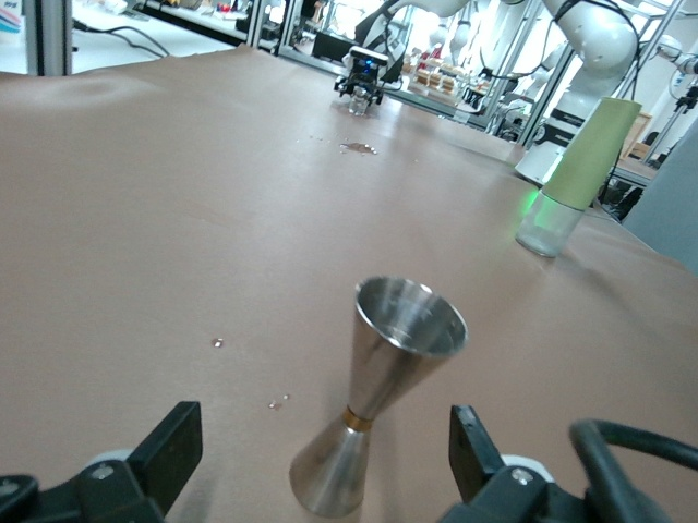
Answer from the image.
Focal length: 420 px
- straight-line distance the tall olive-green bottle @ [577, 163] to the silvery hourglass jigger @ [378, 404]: 55.9 cm
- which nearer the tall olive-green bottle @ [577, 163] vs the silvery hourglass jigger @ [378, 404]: The silvery hourglass jigger
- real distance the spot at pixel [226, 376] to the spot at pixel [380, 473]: 10.9 cm
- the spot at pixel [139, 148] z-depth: 51.2 cm
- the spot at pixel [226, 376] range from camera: 26.4 cm
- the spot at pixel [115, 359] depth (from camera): 24.8 cm
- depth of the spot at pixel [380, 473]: 24.1 cm
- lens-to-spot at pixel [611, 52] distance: 94.4 cm
